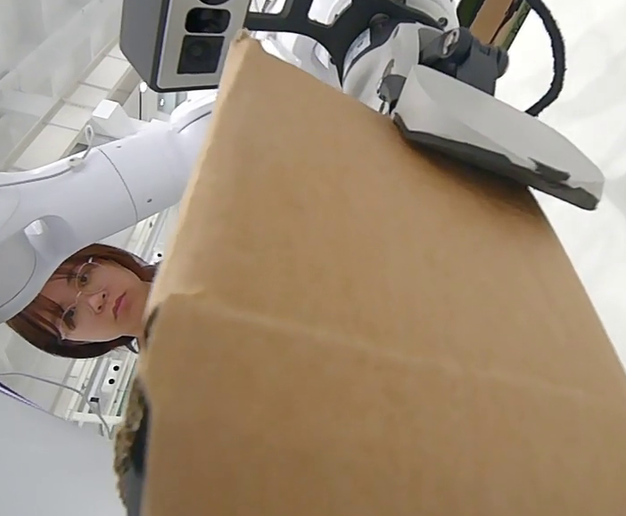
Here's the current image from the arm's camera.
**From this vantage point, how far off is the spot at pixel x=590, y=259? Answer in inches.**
Close to 12.8in.

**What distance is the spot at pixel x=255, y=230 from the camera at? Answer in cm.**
Somewhere near 6.7cm.

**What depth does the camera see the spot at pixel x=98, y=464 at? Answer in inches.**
Maybe 13.3in.

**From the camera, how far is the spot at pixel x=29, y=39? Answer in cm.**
465.5cm, roughly.

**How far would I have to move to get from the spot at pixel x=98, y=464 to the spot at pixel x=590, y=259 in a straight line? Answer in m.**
Roughly 0.404m.

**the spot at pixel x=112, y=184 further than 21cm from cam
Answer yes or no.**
Yes.

